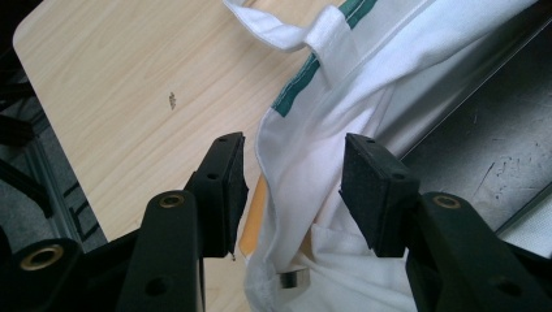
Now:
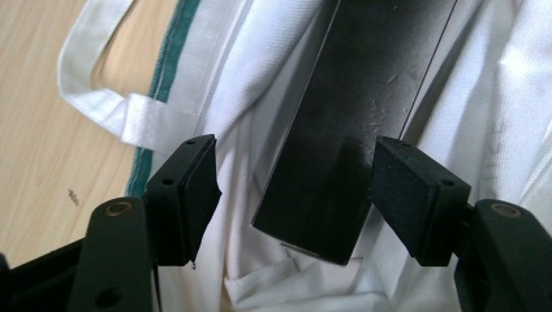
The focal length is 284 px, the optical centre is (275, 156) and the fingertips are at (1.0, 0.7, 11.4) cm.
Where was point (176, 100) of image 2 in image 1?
[357, 33]
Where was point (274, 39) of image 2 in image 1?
[469, 20]
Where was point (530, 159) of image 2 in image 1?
out of view
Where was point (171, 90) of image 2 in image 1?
[359, 21]
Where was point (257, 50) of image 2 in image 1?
[448, 23]
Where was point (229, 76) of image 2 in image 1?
[408, 37]
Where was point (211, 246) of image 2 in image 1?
[317, 188]
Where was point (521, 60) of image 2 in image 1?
out of view
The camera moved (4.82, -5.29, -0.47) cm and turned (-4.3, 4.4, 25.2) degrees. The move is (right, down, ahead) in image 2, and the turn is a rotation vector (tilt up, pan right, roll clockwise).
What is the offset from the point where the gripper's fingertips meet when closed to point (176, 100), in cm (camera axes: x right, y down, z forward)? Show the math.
Match in image 1: (357, 33)
Lens distortion: small
With the camera's turn undone = (357, 33) rotated by (4.3, -4.4, -25.2) degrees = (271, -11)
Disparity in y = -11 - 100 = -111 px
Pixels from centre = -11 - 156 = -167 px
Depth = (focal length * move down - pixels from centre * move ahead) / disparity = (284 * (-5.29) - (-167) * (-0.47)) / (-111) = (-1502.36 - 78.49) / (-111) = -1580.85 / (-111) = 14.2 cm
Right of the camera = (x - centre x) * depth / focal length = (176 - 275) * 14.2 / 284 = -5.0 cm
Down from the camera = (y - centre y) * depth / focal length = (100 - 156) * 14.2 / 284 = -2.8 cm
Offset = (right, down, depth) - fingertips = (-5.0, -2.8, 14.2) - (1.0, 0.7, 11.4) = (-6.0, -3.5, 2.8) cm
If I closed now, would that point be between the fingertips? no
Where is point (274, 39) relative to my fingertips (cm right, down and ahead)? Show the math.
Match in image 1: (469, 20)
Lens distortion: small
With the camera's turn undone = (469, 20) rotated by (4.3, -4.4, -25.2) degrees = (368, -68)
Disparity in y = -68 - 39 = -107 px
Pixels from centre = -68 - 156 = -224 px
Depth = (focal length * move down - pixels from centre * move ahead) / disparity = (284 * (-5.29) - (-224) * (-0.47)) / (-107) = (-1502.36 - 105.28) / (-107) = -1607.64 / (-107) = 15.0 cm
Right of the camera = (x - centre x) * depth / focal length = (274 - 275) * 15.0 / 284 = -0.1 cm
Down from the camera = (y - centre y) * depth / focal length = (39 - 156) * 15.0 / 284 = -6.2 cm
Offset = (right, down, depth) - fingertips = (-0.1, -6.2, 15.0) - (1.0, 0.7, 11.4) = (-1.1, -6.9, 3.6) cm
If I closed now, would that point be between the fingertips? no
